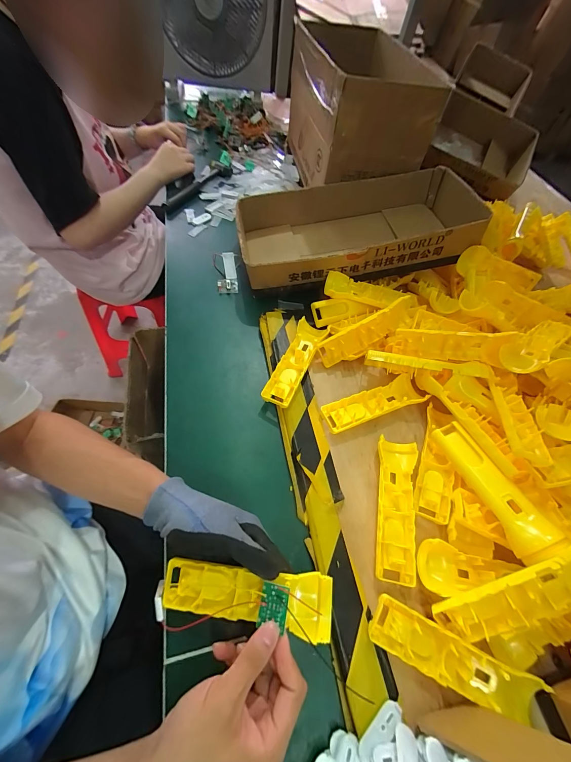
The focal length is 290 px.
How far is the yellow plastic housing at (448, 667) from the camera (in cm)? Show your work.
Edges: (372, 617), (531, 704)
Actual size ≈ 17.4 cm
Size in pixels = √((531 - 372)² + (704 - 617)²) = 181 px
Depth = focal length · actual size / size in pixels = 290 · 17.4 / 181 = 27.9 cm
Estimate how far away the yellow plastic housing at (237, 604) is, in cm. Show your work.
Edges: (161, 593), (332, 610)
Actual size ≈ 16.2 cm
Size in pixels = √((332 - 161)² + (610 - 593)²) = 172 px
Depth = focal length · actual size / size in pixels = 290 · 16.2 / 172 = 27.3 cm
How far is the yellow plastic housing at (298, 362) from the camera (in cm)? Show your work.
Edges: (313, 328), (271, 403)
Actual size ≈ 13.3 cm
Size in pixels = √((313 - 271)² + (403 - 328)²) = 86 px
Depth = focal length · actual size / size in pixels = 290 · 13.3 / 86 = 44.8 cm
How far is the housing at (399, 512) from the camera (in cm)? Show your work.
Edges: (398, 444), (396, 585)
Actual size ≈ 17.0 cm
Size in pixels = √((398 - 396)² + (585 - 444)²) = 141 px
Depth = focal length · actual size / size in pixels = 290 · 17.0 / 141 = 35.0 cm
